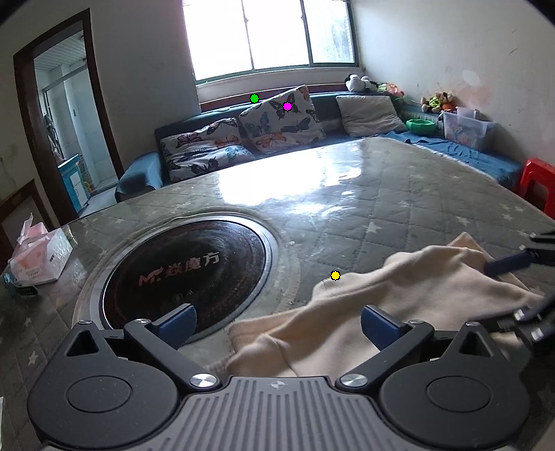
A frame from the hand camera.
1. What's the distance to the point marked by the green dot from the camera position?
214.3 cm
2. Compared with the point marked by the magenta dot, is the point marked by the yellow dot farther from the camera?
no
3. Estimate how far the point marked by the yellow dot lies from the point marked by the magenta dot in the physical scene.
189.1 cm
